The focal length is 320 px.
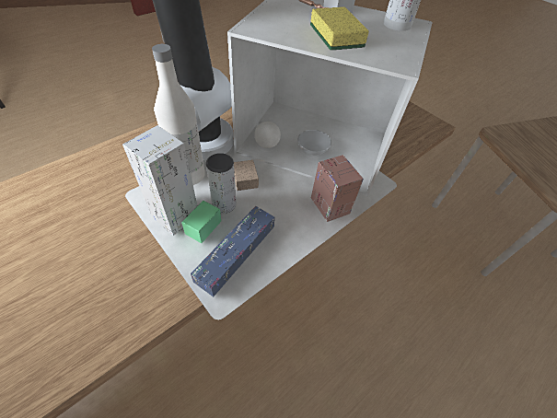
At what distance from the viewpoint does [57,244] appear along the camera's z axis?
635 mm

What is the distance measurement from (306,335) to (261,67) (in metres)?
0.914

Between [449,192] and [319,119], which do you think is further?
[449,192]

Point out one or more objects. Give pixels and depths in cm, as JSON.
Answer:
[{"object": "can", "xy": [222, 181], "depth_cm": 62.5}, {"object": "sponge", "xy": [339, 28], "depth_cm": 56.6}, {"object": "block", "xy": [202, 221], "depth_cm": 63.8}, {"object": "box", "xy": [163, 176], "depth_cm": 54.5}]

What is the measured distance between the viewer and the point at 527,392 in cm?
112.2

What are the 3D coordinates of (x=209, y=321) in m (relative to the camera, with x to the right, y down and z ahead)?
(-0.257, 0.418, 1.198)

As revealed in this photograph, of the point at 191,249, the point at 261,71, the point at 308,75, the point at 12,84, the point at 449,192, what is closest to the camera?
the point at 191,249

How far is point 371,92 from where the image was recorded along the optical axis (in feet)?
2.742

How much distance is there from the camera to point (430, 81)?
2.366 m

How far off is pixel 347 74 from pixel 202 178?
1.479ft

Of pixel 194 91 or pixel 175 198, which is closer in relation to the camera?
pixel 175 198

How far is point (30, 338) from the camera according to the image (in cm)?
52.6

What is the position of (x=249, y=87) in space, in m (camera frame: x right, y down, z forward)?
(-0.070, -0.285, 0.762)

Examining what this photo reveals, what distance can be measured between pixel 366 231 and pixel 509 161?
0.599 metres

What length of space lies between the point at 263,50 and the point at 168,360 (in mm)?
1019

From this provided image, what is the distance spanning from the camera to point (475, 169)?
1.805 m

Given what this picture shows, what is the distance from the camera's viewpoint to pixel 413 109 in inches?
39.40

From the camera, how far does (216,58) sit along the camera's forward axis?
2.393 m
